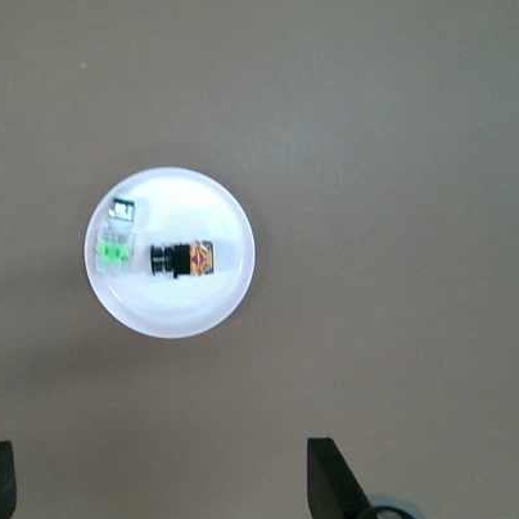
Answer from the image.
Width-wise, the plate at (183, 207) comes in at 18.3 cm.
